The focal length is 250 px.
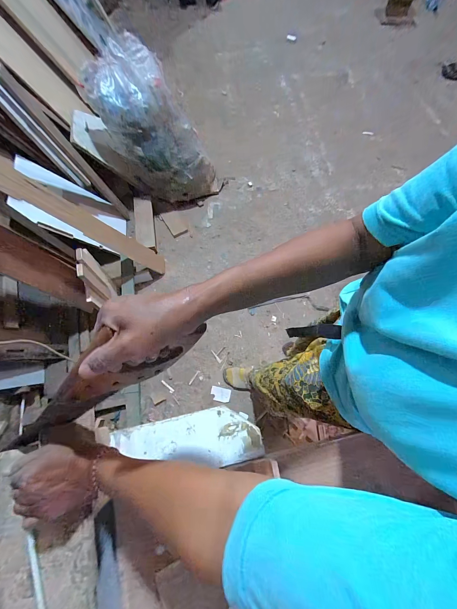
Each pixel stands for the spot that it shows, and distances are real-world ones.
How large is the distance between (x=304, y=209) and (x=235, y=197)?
0.41m

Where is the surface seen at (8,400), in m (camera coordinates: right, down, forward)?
(-0.891, 0.388, 1.027)

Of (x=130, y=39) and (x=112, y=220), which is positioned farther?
(x=112, y=220)

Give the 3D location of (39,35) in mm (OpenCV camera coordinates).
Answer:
(-842, -1199, 1133)

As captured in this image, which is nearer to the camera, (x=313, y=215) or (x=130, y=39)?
(x=130, y=39)

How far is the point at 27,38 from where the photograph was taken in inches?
43.25

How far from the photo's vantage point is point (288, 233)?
1441mm

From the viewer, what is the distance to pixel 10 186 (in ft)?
2.56

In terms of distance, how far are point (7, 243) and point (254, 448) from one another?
3.747 ft

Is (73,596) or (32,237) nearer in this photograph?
(73,596)

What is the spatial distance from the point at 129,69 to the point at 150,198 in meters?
0.54

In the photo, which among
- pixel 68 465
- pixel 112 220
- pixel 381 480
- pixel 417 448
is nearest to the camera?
pixel 417 448

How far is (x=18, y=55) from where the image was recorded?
1124 mm

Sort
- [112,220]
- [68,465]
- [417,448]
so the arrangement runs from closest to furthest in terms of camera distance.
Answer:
[417,448], [68,465], [112,220]

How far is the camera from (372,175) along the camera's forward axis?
5.408 ft

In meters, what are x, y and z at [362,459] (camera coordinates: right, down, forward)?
(0.222, 0.258, 0.423)

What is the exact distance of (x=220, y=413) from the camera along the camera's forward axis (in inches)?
17.08

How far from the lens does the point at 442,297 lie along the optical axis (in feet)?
0.66

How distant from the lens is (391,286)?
0.24m

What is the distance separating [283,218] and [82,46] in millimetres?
1733

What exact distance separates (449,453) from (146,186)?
1.58 m

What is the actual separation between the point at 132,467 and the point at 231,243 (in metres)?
1.25

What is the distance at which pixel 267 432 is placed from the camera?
1.07 meters
